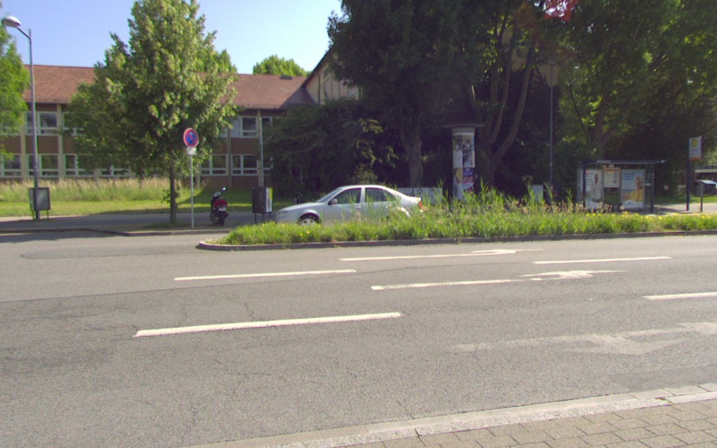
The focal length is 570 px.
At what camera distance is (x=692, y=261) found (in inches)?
404

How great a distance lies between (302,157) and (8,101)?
16.7 metres

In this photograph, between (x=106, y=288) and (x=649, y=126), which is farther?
(x=649, y=126)

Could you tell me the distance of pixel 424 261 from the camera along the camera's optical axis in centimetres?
1056

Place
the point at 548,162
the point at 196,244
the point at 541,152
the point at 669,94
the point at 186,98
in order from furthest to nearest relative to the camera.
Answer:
the point at 541,152, the point at 669,94, the point at 548,162, the point at 186,98, the point at 196,244

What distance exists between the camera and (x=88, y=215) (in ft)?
87.3

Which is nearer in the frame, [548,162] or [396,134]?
[548,162]

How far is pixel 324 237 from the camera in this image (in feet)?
42.7

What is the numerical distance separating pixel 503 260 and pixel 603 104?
87.4 ft

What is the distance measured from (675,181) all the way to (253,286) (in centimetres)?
3458

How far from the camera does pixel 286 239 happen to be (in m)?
12.8

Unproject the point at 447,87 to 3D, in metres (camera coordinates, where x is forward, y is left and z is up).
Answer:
(27.00, -4.30, 6.40)

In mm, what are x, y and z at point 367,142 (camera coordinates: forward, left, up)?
(33654, -594, 4728)

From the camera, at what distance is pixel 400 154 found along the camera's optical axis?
36322 mm

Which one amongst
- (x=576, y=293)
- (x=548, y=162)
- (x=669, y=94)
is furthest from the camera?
(x=669, y=94)

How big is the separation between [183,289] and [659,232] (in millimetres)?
12021

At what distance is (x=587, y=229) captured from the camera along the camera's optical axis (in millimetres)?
14192

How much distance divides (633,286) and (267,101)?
53.9 metres

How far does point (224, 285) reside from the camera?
8.66 metres

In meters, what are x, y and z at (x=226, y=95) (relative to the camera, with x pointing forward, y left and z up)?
(19.46, 4.40, 4.20)

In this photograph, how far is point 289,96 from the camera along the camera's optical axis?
202 feet

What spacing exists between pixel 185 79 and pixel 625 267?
14848mm
